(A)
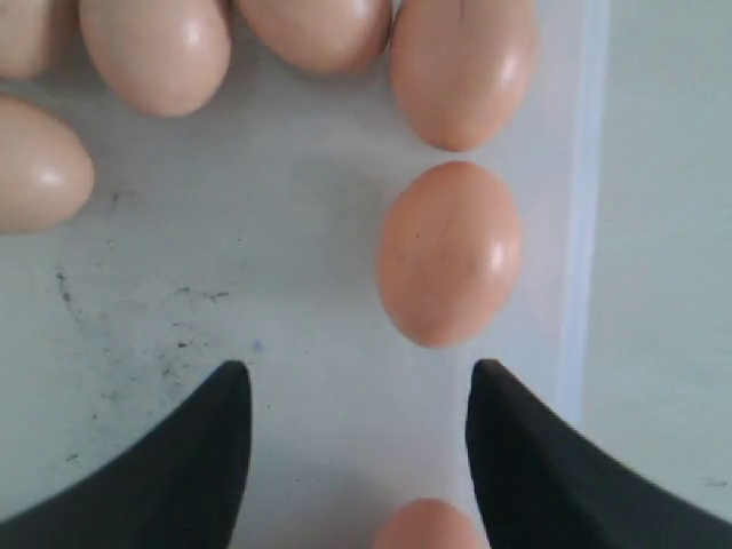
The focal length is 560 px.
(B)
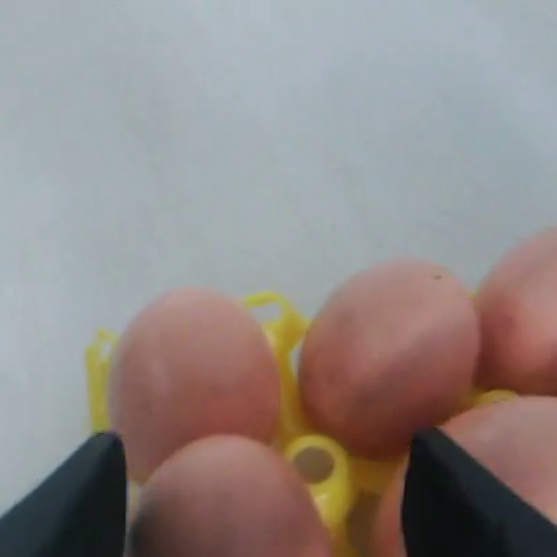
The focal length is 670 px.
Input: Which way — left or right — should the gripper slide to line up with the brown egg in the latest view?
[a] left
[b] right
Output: b
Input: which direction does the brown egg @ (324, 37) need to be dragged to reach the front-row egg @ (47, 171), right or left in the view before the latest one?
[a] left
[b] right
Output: a
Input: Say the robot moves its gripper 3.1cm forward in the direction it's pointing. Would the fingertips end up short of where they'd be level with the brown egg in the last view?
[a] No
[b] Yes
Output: b
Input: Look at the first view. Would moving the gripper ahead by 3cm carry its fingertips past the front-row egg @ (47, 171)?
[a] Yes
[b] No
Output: b
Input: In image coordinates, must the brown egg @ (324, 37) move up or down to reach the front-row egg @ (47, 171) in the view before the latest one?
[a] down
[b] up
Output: a
